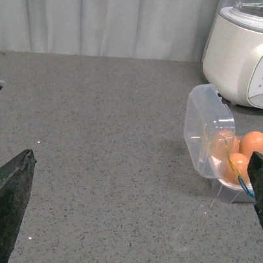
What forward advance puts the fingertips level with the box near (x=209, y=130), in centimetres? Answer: It's 17.1 centimetres.
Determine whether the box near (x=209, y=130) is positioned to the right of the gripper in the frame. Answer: Yep.
